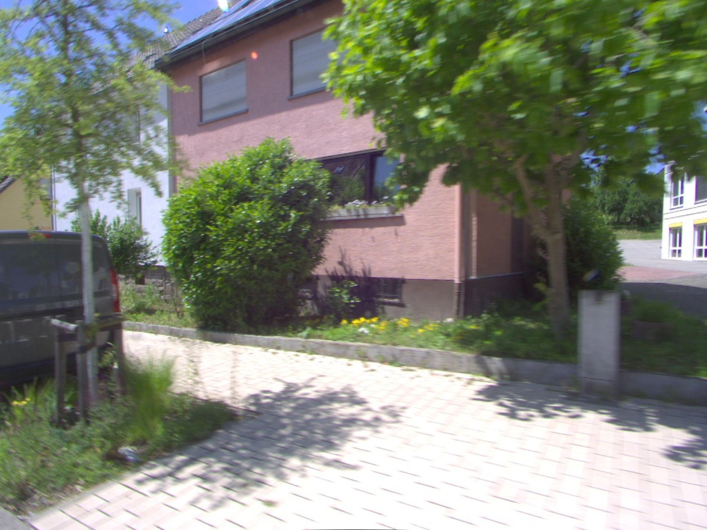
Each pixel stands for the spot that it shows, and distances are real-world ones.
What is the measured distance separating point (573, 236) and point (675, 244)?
29.3 m

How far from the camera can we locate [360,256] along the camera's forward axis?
9138 millimetres

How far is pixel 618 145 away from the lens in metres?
3.62

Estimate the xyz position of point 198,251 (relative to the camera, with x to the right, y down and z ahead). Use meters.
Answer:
(-2.68, -0.22, 7.50)

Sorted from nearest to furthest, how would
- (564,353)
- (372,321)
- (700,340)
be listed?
(564,353) → (700,340) → (372,321)

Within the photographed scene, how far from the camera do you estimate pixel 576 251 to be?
30.9 ft

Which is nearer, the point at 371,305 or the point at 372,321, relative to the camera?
the point at 372,321

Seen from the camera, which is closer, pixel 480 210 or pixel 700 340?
pixel 700 340

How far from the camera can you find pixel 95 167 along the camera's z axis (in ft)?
13.0

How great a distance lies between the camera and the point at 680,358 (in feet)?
15.5

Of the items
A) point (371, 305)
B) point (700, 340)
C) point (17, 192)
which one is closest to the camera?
point (700, 340)

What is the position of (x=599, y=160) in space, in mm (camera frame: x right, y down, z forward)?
(3286, -1347, 5813)

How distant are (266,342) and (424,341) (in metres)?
2.57

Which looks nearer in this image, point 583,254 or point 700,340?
point 700,340

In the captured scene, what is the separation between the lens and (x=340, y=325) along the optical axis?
7.42 meters

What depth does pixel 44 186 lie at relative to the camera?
14.0 ft

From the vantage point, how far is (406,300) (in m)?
8.48

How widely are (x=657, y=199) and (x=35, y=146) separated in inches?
263

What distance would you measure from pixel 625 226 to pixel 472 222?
82048 millimetres

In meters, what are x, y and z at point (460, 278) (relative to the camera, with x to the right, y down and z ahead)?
(1.90, 0.24, 7.71)

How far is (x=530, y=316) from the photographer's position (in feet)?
27.2

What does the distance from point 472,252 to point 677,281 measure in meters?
12.2

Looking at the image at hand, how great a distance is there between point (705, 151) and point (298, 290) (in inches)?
240
